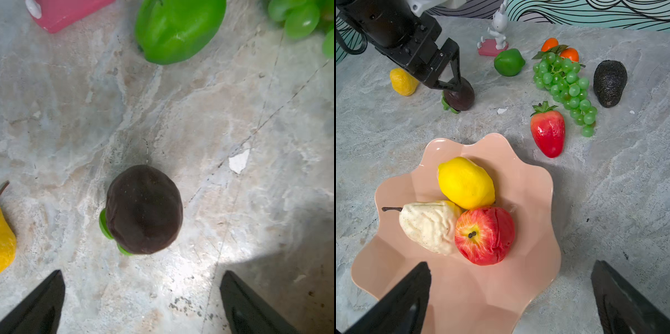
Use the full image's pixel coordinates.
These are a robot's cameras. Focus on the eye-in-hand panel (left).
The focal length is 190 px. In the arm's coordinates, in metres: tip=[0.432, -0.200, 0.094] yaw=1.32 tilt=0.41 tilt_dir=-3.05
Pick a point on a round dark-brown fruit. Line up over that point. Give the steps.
Round dark-brown fruit: pixel (144, 209)
Going straight down, the gripper lands at: (147, 248)
Gap right in the picture ≈ -0.001 m
Gap up in the picture ≈ 0.025 m
Picture right, in the arm's axes = (cos(yaw), sin(yaw)) = (cos(1.32), sin(1.32)) = (0.248, 0.969)
Picture up, in the arm's axes = (-sin(yaw), cos(yaw)) = (-0.969, 0.248)
Move = gap right × picture right + gap up × picture up = -0.001 × (0.248, 0.969) + 0.025 × (-0.969, 0.248) = (-0.024, 0.005) m
Goal = tip + move = (0.432, -0.200) + (-0.024, 0.005) = (0.408, -0.195) m
Distance to move = √((-0.024)² + 0.005²) = 0.025 m
Lined up to begin with (within 0.02 m)? 0.025 ≥ 0.02, so no
